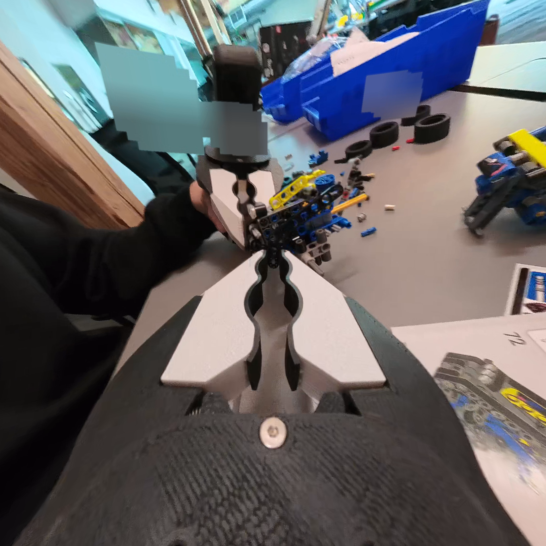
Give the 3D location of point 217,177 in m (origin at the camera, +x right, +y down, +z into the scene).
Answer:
(-0.055, -0.095, 0.226)

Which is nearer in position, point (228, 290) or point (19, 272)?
point (228, 290)

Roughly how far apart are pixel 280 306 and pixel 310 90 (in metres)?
0.60

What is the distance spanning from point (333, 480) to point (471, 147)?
38.9cm

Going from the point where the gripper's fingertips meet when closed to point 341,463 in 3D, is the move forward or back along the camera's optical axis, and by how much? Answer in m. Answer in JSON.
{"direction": "back", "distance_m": 0.107}

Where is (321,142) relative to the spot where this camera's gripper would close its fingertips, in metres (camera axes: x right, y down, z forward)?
(0.107, -0.275, 0.354)

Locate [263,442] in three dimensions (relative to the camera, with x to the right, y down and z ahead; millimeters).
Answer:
(-2, 36, 49)

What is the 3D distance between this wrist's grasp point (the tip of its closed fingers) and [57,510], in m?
0.13

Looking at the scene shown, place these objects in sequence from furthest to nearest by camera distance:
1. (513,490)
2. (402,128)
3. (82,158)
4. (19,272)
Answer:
(82,158), (402,128), (19,272), (513,490)

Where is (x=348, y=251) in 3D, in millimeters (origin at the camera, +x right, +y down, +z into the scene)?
(80, -23, 244)

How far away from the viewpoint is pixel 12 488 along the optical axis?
189 millimetres

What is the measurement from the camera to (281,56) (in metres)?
1.33

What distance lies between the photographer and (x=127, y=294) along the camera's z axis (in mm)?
351

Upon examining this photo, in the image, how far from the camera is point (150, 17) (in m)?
4.53

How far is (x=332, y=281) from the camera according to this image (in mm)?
224

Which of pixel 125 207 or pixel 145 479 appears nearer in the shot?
pixel 145 479

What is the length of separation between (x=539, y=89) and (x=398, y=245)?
1.136 ft

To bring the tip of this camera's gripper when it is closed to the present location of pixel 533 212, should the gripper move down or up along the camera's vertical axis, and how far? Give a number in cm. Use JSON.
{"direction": "up", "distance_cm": 2.9}

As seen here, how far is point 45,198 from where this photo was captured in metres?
0.70

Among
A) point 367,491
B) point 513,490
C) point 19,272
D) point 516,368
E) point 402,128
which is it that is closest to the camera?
point 367,491

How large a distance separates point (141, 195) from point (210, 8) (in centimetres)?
426.1

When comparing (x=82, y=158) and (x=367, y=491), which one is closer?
(x=367, y=491)

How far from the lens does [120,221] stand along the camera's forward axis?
0.78 m

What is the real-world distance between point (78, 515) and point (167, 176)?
4.959 feet

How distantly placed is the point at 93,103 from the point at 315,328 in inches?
207.25

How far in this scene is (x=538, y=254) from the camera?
166 millimetres

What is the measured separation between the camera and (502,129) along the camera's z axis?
28.4 centimetres
